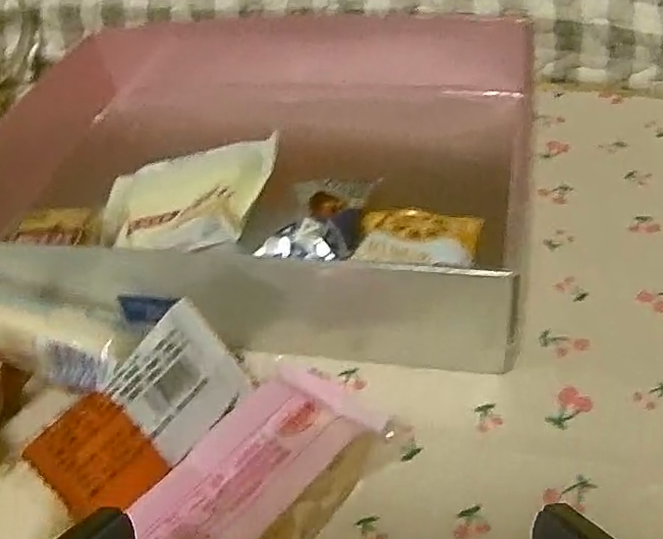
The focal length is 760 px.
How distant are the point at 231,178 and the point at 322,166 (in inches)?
2.20

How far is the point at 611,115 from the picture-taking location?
1.229 feet

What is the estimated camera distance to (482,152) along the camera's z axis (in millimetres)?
354

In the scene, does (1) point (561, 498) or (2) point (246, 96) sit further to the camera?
(2) point (246, 96)

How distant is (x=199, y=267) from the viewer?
0.25 meters

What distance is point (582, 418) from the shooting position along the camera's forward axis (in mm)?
237

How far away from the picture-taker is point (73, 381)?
24.8 centimetres

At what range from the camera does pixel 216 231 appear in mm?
300

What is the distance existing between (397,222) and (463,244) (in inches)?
1.08

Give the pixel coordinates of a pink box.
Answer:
(520,121)

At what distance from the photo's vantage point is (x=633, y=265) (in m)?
0.29

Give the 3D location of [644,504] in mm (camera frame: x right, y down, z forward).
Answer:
(95, 70, 209)

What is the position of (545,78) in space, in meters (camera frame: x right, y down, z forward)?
(0.120, -0.109, 0.409)

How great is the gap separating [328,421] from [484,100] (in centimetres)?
23.2

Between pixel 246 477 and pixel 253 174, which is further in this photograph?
pixel 253 174

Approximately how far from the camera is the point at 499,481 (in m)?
0.22

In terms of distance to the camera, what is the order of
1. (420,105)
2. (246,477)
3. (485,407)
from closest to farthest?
1. (246,477)
2. (485,407)
3. (420,105)

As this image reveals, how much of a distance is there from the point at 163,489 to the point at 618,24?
1.119ft

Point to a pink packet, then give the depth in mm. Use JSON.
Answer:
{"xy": [252, 498], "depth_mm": 196}
